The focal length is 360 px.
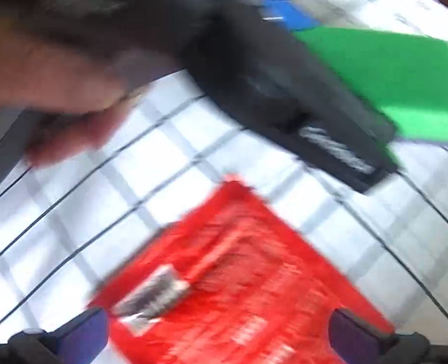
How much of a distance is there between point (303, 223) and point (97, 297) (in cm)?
12.5

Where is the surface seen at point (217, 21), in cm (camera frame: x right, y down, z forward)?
(-0.1, -3.7, 7.7)

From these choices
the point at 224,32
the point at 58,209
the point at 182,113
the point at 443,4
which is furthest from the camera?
the point at 443,4

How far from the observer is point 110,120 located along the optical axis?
158 millimetres

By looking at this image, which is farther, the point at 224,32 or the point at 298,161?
the point at 298,161

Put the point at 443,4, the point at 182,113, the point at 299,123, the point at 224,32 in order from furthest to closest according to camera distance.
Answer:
the point at 443,4
the point at 182,113
the point at 299,123
the point at 224,32

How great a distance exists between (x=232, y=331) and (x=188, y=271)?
0.040 metres

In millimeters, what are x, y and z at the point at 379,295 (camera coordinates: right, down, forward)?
(89, 62, 186)

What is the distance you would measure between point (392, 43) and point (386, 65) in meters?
0.022

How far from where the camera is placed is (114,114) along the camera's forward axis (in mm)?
159

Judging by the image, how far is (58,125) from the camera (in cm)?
14.7

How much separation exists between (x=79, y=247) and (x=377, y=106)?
182mm

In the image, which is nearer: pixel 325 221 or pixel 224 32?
pixel 224 32

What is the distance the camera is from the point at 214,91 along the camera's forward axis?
0.085 metres

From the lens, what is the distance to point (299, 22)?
197 mm

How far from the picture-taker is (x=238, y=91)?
0.085 m

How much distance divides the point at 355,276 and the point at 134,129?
166 millimetres

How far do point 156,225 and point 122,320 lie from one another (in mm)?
58

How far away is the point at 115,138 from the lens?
9.19 inches

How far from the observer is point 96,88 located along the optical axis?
76 mm

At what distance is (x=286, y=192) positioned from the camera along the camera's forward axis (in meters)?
0.214

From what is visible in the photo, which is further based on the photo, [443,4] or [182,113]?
[443,4]

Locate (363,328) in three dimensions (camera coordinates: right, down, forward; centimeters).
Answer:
(4.3, 4.3, 9.8)
